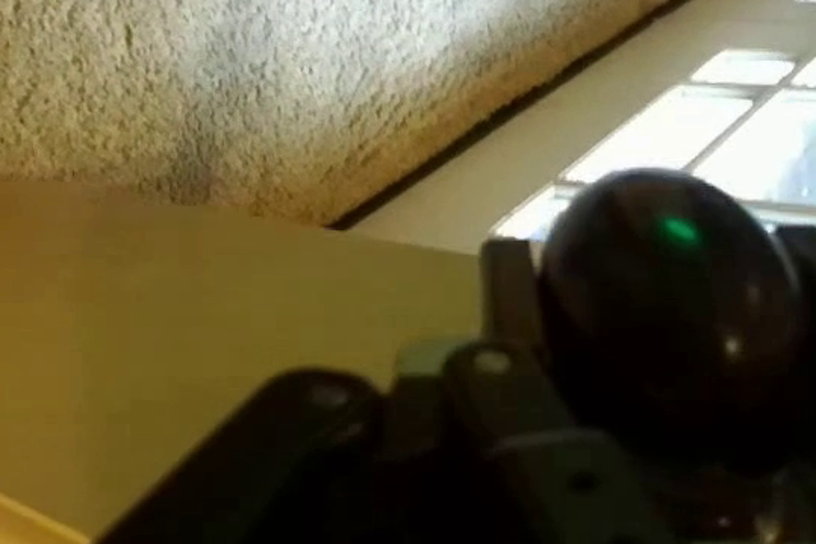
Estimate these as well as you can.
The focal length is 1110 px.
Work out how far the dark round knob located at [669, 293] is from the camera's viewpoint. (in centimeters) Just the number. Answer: 14
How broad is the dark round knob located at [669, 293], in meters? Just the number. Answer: 0.03
